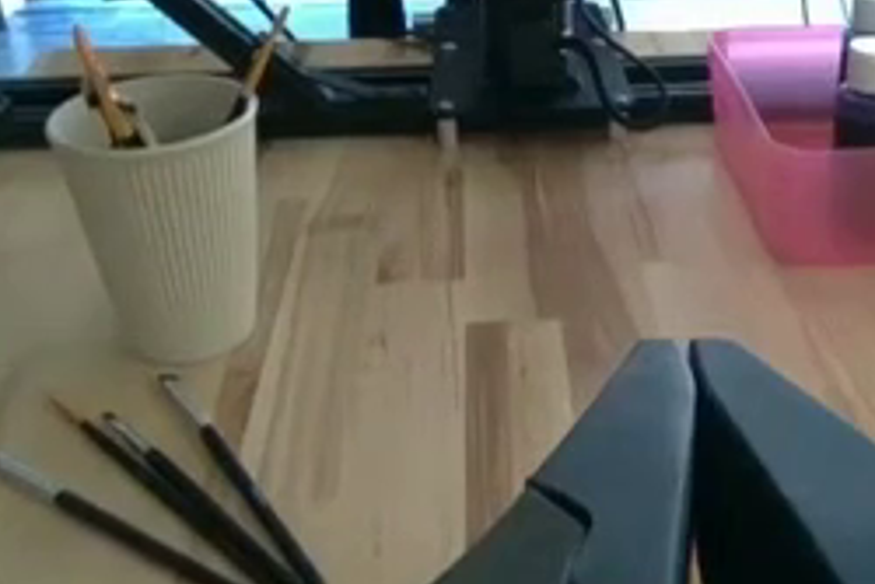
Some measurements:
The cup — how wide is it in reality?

6.9 centimetres.

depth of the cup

45.0 centimetres.

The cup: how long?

12.5 centimetres.

